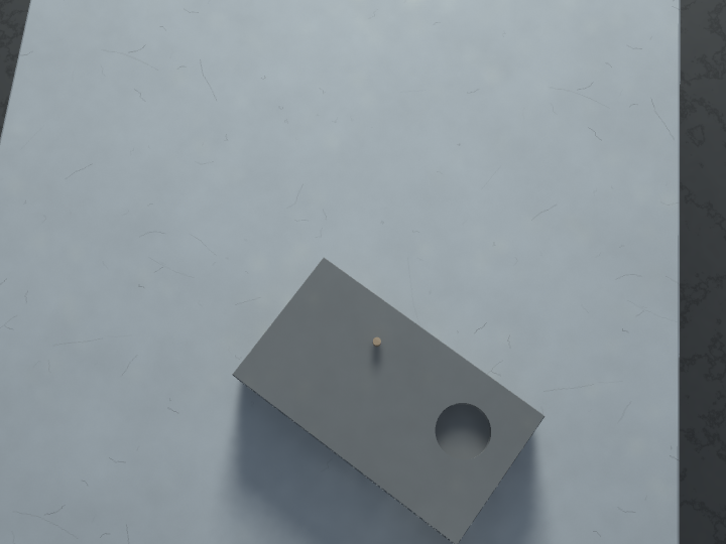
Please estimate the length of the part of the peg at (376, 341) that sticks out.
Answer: Approximately 0.007m
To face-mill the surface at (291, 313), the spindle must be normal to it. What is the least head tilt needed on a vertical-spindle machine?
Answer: Approximately 0 degrees
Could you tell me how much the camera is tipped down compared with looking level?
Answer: Approximately 75 degrees
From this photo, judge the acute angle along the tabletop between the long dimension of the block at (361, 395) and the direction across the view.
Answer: Approximately 37 degrees
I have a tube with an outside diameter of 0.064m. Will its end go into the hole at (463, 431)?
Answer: No
